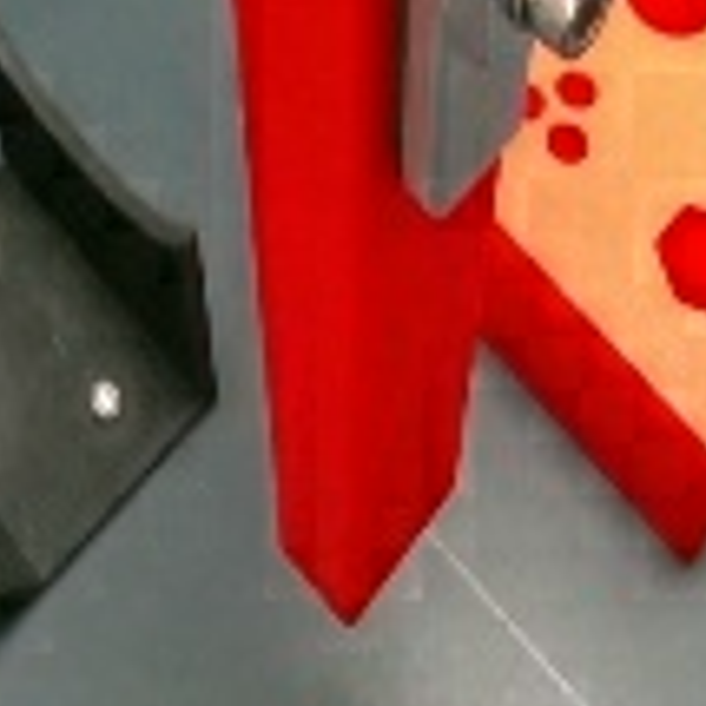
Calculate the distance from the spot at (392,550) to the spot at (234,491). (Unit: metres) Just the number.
0.125
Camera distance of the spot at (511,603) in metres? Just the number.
0.342
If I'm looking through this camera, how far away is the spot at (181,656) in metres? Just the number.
0.331
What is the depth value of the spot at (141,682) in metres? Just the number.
0.328
